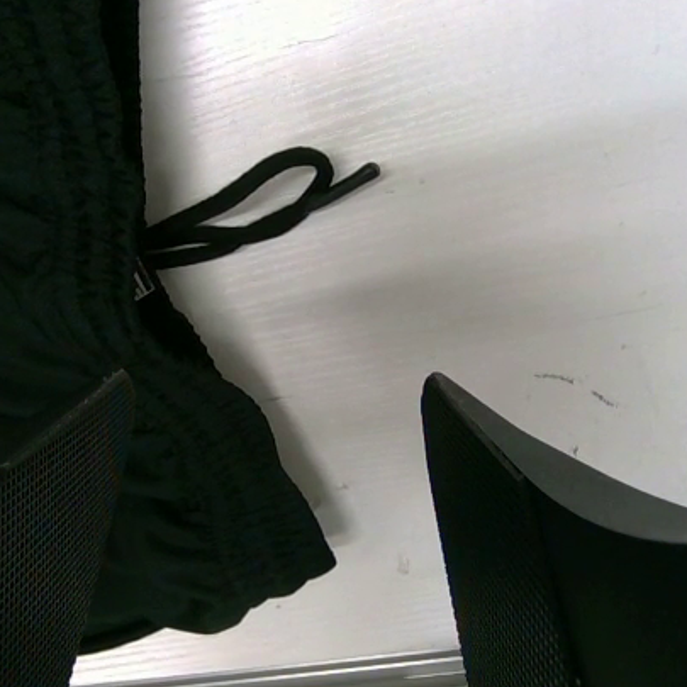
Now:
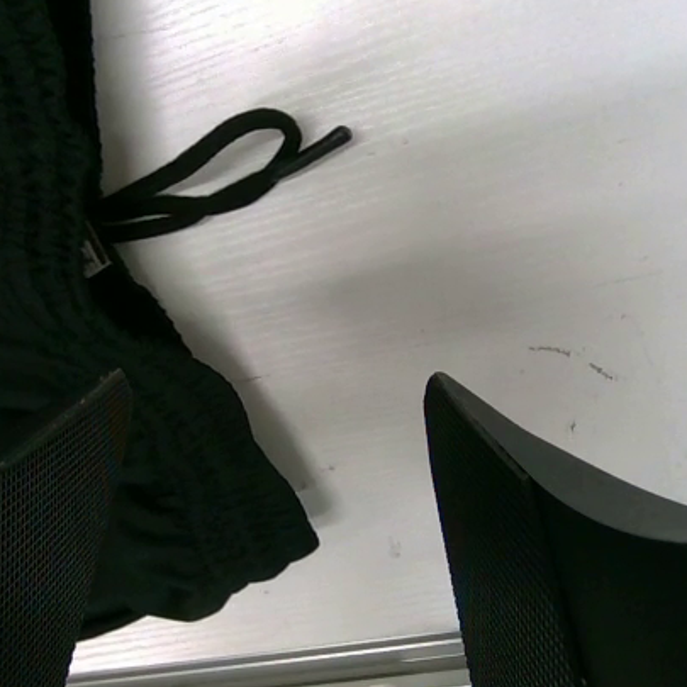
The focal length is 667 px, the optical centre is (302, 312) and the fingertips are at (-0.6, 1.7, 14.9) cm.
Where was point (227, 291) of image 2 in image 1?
[256, 315]
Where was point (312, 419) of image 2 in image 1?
[331, 440]
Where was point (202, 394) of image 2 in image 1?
[233, 415]
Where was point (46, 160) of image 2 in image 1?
[98, 194]
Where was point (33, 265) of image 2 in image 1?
[82, 291]
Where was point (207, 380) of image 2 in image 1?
[238, 402]
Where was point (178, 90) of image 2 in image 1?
[216, 129]
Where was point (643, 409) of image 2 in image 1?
[642, 435]
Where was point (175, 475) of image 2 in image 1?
[201, 492]
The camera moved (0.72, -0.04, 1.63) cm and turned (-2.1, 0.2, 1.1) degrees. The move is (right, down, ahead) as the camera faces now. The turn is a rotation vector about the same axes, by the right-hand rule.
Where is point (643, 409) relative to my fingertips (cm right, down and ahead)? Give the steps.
In image 1: (642, 435)
Lens distortion: small
With the camera's turn undone = (642, 435) rotated by (2.1, -0.2, -1.1) degrees = (639, 403)
Disparity in y = 403 − 409 = -6 px, too small to triangulate
Depth ≈ 25.5 cm
Right of the camera ≈ 13.2 cm
Down from the camera ≈ 3.8 cm
Offset = (right, down, depth) − fingertips = (13.2, 3.8, 25.5) − (-0.6, 1.7, 14.9) = (13.8, 2.1, 10.6) cm
If I closed now, would that point be between the fingertips? no
